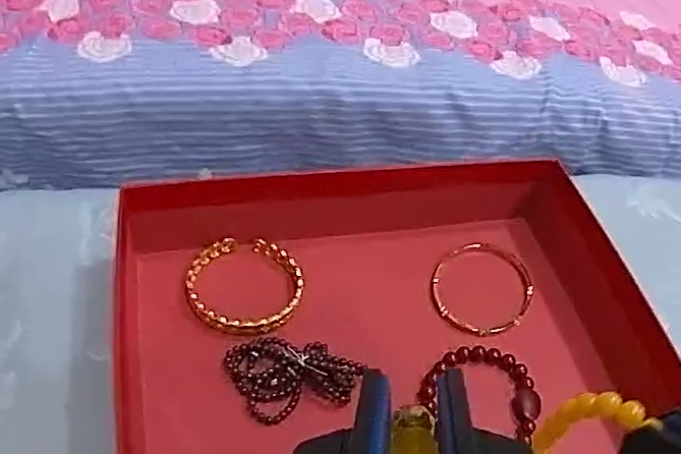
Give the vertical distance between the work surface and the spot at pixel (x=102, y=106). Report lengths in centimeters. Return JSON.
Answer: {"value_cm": 2.6}
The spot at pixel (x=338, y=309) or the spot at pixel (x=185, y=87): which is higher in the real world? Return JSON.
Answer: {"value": "spot at pixel (x=185, y=87)"}
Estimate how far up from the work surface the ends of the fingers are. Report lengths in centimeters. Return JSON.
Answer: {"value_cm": 14.3}
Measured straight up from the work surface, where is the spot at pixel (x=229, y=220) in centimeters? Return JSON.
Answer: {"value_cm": 2.1}
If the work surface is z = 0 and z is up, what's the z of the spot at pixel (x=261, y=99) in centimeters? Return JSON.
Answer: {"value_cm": 2.7}
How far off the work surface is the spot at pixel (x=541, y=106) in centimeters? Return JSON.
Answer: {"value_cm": 2.8}
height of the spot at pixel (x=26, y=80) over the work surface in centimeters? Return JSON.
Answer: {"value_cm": 3.9}
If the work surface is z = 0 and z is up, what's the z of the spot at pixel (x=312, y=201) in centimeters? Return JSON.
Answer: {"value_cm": 3.0}
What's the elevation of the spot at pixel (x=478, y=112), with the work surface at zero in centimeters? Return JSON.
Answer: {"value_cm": 2.3}
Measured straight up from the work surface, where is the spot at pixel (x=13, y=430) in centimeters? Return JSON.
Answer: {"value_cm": 0.0}
